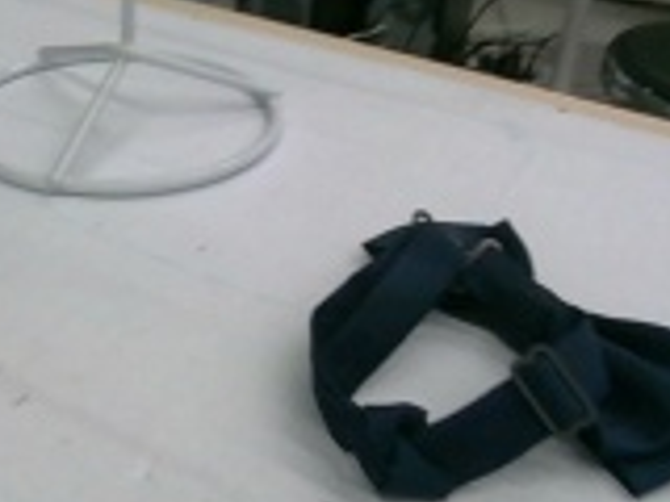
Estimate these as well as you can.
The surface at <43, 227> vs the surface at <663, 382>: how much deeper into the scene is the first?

About 2.2 inches.

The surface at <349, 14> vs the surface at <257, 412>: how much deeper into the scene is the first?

About 60.8 inches.

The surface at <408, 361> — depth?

About 10.5 inches.

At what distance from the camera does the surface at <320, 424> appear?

About 9.5 inches.

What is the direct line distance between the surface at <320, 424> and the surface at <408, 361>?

About 1.5 inches.

